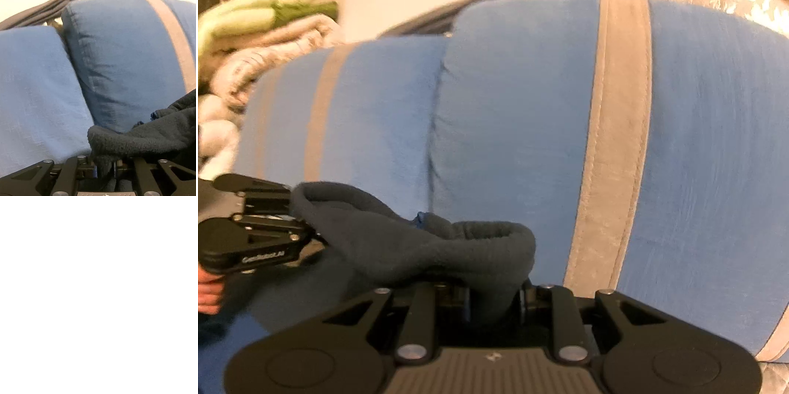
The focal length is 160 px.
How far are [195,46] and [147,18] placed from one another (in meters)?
0.119

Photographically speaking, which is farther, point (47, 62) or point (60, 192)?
point (47, 62)

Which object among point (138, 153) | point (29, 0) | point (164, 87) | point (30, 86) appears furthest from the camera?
point (29, 0)

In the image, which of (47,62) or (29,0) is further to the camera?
(29,0)

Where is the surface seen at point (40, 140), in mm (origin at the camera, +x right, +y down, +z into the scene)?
(-83, 58, 202)

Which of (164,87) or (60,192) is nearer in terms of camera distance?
(60,192)

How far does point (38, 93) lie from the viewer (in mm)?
216

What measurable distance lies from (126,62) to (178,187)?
0.698ft

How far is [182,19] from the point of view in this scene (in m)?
0.270

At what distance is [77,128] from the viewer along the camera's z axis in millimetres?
230

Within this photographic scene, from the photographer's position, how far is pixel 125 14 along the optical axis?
0.830ft

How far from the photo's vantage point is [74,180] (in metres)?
0.069

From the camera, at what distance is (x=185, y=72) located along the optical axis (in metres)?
0.257

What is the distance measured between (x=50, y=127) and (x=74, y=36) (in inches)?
5.94

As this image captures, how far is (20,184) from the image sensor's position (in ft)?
0.194

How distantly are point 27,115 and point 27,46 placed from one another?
11.8 cm

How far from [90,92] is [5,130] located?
142mm

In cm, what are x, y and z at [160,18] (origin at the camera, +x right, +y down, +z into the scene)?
(12.2, -16.3, 26.1)

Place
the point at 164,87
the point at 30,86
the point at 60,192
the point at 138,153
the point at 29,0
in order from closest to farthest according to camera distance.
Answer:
the point at 60,192, the point at 138,153, the point at 30,86, the point at 164,87, the point at 29,0

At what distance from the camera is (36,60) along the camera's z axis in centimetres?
23.1

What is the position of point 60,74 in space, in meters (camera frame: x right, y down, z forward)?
(-0.062, -0.039, 0.244)

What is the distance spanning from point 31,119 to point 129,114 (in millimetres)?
150

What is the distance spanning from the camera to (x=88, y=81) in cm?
24.2
